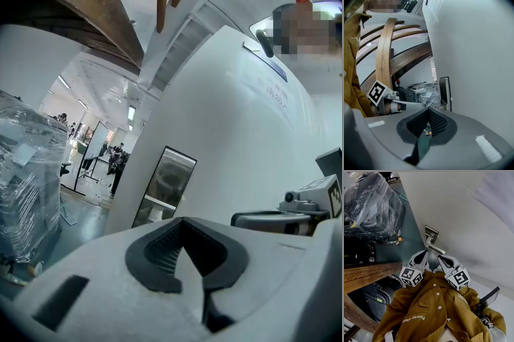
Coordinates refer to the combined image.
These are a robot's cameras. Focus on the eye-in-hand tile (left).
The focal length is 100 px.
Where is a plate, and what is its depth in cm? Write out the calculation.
Location: (164, 186)
Edge pixels: (147, 185), (180, 199)
Apparent size = √((180 - 147)² + (199 - 185)²) = 36 px
Physical size ≈ 5.7 cm
Distance = focal length × physical size / apparent size = 100 × 5.7 / 36 = 15.8 cm
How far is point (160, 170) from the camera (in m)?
0.154
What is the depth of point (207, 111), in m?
0.173
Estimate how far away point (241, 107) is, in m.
0.184
